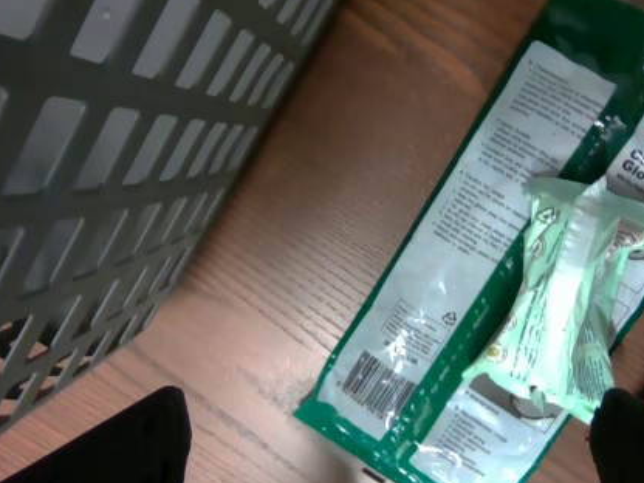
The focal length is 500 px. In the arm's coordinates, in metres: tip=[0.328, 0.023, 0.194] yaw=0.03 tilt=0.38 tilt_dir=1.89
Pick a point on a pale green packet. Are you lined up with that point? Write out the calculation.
Pale green packet: at (545, 359)
Where the gripper would land: (422, 269)
Offset right in the picture ≈ 0.062 m
Offset up in the picture ≈ -0.037 m
Picture right, in the arm's axes = (cos(yaw), sin(yaw)) = (cos(0.03), sin(0.03)) = (1.000, 0.030)
Picture up, in the arm's axes = (-sin(yaw), cos(yaw)) = (-0.030, 1.000)
Move = offset right · picture right + offset up · picture up = 0.062 · (1.000, 0.030) + (-0.037) · (-0.030, 1.000) = (0.063, -0.035) m
Target = tip + move = (0.328, 0.023) + (0.063, -0.035) = (0.391, -0.012) m
Distance to move = √(0.063² + (-0.035)²) = 0.072 m
Lined up (within 0.02 m)? 0.072 ≥ 0.02, so no
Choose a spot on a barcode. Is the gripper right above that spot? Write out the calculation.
Barcode: at (380, 390)
Where the gripper would land: (422, 269)
Offset right in the picture ≈ -0.023 m
Offset up in the picture ≈ -0.072 m
Picture right, in the arm's axes = (cos(yaw), sin(yaw)) = (cos(0.03), sin(0.03)) = (1.000, 0.030)
Picture up, in the arm's axes = (-sin(yaw), cos(yaw)) = (-0.030, 1.000)
Move = offset right · picture right + offset up · picture up = -0.023 · (1.000, 0.030) + (-0.072) · (-0.030, 1.000) = (-0.021, -0.073) m
Target = tip + move = (0.328, 0.023) + (-0.021, -0.073) = (0.307, -0.050) m
Distance to move = √((-0.021)² + (-0.073)²) = 0.076 m
Lined up (within 0.02 m)? 0.076 ≥ 0.02, so no
